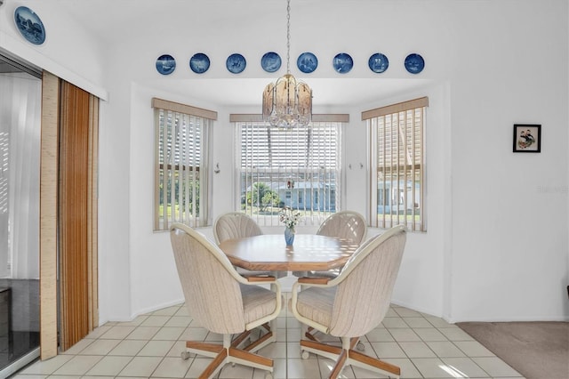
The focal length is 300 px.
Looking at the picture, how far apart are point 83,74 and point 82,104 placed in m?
0.26

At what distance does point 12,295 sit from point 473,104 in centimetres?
393

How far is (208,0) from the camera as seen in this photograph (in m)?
2.60

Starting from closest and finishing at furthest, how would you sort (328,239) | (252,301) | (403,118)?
(252,301) < (328,239) < (403,118)

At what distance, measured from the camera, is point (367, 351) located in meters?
2.24

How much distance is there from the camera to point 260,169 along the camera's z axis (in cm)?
375

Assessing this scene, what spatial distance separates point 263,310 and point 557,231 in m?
2.85

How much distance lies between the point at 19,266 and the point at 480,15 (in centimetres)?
425

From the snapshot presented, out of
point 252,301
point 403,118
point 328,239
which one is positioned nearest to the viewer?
point 252,301

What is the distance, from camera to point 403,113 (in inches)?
128

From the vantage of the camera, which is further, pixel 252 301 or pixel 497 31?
pixel 497 31

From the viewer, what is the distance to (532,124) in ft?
9.14

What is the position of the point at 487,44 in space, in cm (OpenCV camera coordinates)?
(188, -134, 280)

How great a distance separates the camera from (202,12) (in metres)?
2.72

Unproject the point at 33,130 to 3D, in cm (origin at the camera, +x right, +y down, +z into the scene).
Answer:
(-176, -42, 213)

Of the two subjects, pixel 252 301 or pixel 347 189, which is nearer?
pixel 252 301

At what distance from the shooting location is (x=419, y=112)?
3.13 m

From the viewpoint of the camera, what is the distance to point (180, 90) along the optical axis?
123 inches

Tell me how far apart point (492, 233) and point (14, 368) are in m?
3.85

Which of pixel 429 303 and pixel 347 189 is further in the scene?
pixel 347 189

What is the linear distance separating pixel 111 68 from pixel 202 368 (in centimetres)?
267

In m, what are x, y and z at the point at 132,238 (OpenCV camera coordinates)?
(-1.42, 0.46, 2.84)

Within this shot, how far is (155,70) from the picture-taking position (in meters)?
2.87
